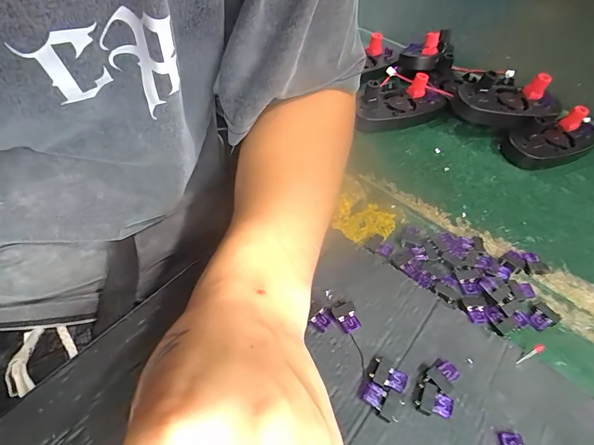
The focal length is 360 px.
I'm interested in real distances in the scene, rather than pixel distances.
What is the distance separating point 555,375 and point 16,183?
0.386 meters

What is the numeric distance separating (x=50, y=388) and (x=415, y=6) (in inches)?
49.22

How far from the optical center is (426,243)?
0.906 ft

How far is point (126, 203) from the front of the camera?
0.289 meters

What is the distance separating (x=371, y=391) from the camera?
204 millimetres

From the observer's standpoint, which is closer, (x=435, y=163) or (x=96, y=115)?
(x=96, y=115)

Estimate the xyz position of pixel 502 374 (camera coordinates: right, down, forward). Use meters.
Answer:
(0.127, 0.094, 0.217)

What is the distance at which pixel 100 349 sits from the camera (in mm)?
210

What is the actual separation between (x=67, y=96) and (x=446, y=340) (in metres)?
0.265

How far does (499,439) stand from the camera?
192mm

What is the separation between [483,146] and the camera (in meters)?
0.383

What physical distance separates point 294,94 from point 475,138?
0.244 metres

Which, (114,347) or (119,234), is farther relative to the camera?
(119,234)

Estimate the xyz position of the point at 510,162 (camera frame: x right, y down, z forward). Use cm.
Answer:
(21.7, -6.1, 35.9)

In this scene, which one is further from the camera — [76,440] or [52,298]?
[52,298]

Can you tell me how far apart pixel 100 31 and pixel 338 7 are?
13.7 centimetres

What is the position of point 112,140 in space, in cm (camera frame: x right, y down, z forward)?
(-12.5, -5.6, 24.3)

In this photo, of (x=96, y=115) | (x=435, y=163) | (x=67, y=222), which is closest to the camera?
(x=96, y=115)

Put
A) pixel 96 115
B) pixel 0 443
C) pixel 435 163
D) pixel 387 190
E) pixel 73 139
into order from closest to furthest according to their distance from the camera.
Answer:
1. pixel 0 443
2. pixel 96 115
3. pixel 73 139
4. pixel 387 190
5. pixel 435 163

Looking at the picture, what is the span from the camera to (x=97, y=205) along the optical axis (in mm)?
281

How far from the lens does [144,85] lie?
0.650 ft

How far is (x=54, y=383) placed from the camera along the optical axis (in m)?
0.197

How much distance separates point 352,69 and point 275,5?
0.085 meters
